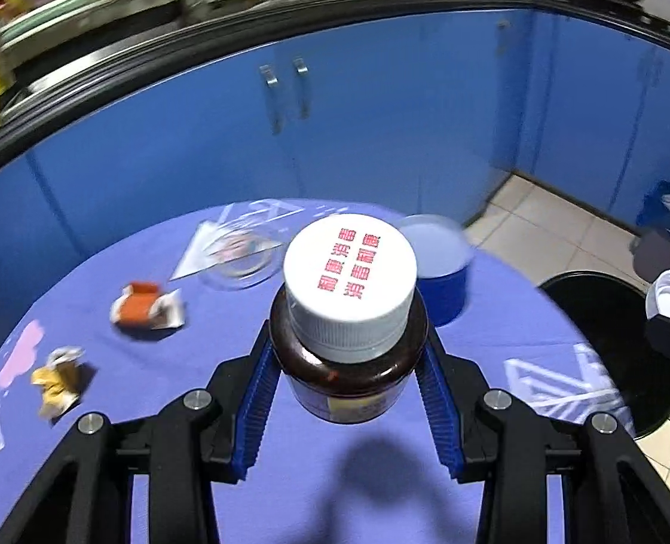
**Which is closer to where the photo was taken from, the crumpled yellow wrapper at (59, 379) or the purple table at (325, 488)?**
purple table

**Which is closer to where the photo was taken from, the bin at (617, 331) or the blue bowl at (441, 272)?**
blue bowl

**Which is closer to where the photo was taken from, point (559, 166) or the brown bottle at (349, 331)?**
brown bottle at (349, 331)

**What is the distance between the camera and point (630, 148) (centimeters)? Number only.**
94.4

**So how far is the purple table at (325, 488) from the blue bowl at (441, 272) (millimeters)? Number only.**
161

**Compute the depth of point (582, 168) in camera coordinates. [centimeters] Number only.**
116.0

